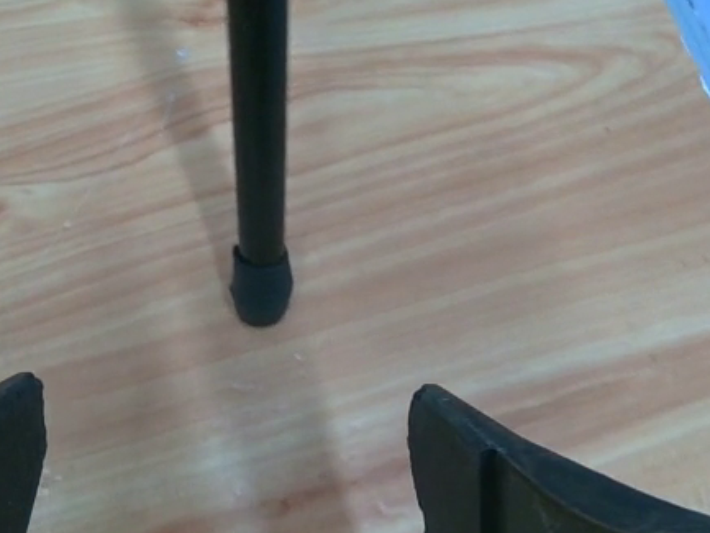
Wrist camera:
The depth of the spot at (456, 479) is 11.4 centimeters.
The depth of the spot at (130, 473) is 19.3 centimeters.
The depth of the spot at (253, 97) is 15.7 centimeters.
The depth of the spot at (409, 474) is 21.5 centimeters.
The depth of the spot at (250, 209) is 18.2 centimeters.
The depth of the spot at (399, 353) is 22.6 centimeters.
